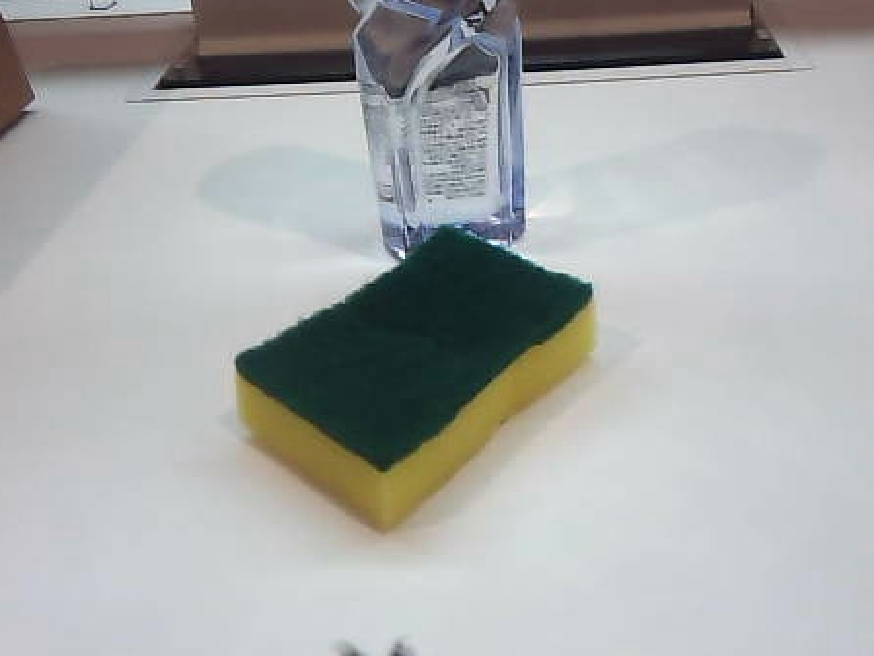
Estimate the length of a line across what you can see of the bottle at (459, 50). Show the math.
Physical span: about 6.0 cm
Edges: (356, 56), (521, 47)
Apparent span = sqrt((521 - 356)^2 + (56 - 47)^2) = 165 px
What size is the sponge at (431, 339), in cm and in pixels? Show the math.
Physical span: about 10.6 cm
Edges: (291, 464), (523, 259)
Apparent span = sqrt((523 - 291)^2 + (464 - 259)^2) = 310 px
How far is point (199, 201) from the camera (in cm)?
42.3
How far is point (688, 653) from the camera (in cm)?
22.1
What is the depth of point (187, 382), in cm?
31.7
